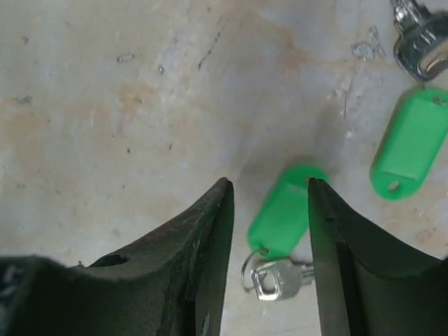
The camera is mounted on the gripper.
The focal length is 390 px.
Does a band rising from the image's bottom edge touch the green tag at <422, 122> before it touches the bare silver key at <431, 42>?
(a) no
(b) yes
b
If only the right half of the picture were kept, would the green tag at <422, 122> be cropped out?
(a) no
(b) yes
a
